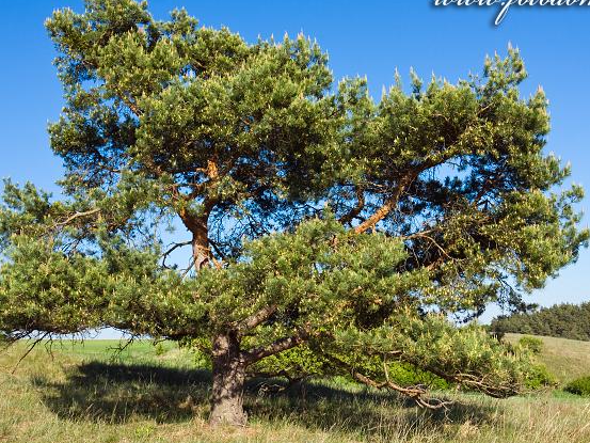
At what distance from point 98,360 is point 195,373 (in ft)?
14.6

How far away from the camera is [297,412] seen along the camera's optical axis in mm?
17735

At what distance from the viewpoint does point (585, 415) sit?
17.6 m

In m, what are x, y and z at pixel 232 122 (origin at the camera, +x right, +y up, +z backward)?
(-1.56, 2.45, -13.68)

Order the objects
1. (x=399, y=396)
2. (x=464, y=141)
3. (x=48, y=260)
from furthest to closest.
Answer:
(x=399, y=396) > (x=464, y=141) > (x=48, y=260)

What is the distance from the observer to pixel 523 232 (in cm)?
1400

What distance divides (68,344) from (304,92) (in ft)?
89.8

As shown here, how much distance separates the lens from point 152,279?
1267 cm

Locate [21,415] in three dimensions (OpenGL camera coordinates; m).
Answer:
(-7.07, -5.02, -14.38)

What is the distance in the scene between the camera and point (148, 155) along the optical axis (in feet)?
46.9

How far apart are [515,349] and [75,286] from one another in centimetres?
1003

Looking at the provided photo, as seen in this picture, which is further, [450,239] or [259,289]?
[450,239]

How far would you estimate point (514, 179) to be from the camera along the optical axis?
15317mm

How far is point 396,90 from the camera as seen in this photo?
14804mm

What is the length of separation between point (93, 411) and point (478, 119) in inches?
522

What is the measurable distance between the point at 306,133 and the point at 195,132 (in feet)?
9.21

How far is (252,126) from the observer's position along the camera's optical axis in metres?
13.8

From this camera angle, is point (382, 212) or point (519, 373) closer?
point (519, 373)

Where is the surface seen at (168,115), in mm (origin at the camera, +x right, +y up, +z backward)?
(-3082, 2564, -13404)

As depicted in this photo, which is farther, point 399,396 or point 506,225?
point 399,396

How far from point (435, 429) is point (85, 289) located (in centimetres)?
975

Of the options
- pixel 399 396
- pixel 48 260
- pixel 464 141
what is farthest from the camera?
pixel 399 396

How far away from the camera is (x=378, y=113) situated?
15387 mm
